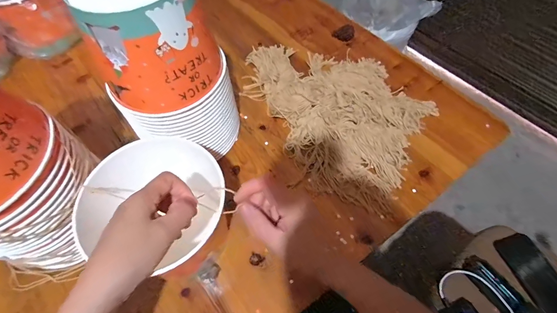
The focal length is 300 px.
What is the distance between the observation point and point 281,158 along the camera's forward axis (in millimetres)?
502

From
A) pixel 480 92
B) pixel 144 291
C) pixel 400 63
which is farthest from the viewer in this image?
pixel 480 92

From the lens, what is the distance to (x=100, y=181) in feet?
1.16

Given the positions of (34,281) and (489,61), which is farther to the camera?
(489,61)

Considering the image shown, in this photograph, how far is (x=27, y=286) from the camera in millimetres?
402

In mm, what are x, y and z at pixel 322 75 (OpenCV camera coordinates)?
(80, -151, 561)

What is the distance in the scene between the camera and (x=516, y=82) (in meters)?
1.30

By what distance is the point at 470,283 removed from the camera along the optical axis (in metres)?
0.67

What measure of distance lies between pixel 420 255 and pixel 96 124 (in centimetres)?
74.2

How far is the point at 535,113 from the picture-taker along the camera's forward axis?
4.421ft

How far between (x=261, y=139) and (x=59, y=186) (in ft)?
0.97

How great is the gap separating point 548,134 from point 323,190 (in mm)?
1390

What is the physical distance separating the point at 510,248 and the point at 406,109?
1.477ft

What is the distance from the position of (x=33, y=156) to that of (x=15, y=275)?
0.23 meters

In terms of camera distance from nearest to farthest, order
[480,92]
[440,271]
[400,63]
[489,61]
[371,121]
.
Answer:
[371,121], [400,63], [440,271], [489,61], [480,92]

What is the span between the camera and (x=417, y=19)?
3.868ft

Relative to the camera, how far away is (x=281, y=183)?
48.2 centimetres

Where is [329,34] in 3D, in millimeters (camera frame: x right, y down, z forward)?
(109, -265, 652)

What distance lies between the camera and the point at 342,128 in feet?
1.64

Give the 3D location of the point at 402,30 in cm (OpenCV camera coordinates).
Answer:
(49.6, -50.8, 121.9)

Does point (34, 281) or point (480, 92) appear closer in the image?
point (34, 281)

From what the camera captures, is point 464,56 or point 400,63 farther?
point 464,56

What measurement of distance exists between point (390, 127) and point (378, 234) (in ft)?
0.60
